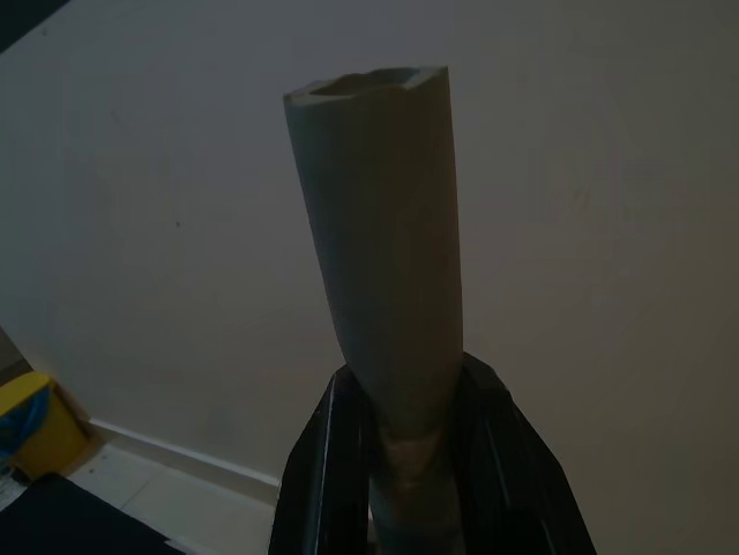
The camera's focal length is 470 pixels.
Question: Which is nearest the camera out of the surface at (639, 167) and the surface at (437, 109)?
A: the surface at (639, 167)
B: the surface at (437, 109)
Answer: B: the surface at (437, 109)

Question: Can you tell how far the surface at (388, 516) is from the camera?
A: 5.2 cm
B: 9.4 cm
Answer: B: 9.4 cm

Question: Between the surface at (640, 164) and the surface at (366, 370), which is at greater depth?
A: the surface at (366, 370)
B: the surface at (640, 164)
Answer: B: the surface at (640, 164)

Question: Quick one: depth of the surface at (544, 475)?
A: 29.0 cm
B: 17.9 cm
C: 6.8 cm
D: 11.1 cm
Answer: C: 6.8 cm

